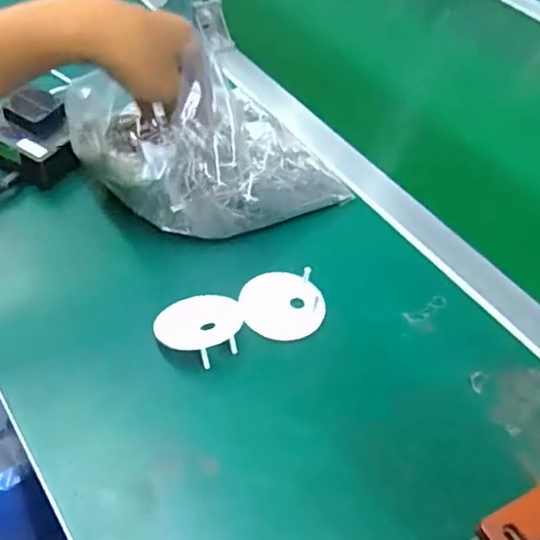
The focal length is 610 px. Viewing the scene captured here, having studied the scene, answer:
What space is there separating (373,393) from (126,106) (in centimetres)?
32.5

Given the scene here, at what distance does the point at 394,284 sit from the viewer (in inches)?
19.52

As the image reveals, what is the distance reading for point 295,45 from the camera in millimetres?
990

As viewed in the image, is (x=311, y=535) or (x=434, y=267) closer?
(x=311, y=535)

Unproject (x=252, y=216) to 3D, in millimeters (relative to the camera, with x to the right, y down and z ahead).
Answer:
(-17, -41, 496)

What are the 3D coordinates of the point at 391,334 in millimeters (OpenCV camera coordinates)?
(89, 50, 464)

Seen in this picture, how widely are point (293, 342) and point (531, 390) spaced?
169mm

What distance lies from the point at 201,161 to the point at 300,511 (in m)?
0.27

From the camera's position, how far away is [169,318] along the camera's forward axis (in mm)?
434

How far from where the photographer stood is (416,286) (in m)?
0.50

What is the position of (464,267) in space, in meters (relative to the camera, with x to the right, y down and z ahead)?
(0.160, 0.002, 0.533)

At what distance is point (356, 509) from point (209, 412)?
0.11 m

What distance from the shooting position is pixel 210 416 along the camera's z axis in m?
0.40

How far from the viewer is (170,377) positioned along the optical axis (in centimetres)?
41.2

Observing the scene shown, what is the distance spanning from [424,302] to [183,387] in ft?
0.66

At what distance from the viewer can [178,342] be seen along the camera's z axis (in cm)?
41.1

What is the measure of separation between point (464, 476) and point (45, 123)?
0.42 metres

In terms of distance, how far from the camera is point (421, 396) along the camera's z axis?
1.404 ft

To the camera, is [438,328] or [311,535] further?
[438,328]

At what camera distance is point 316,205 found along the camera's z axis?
538mm
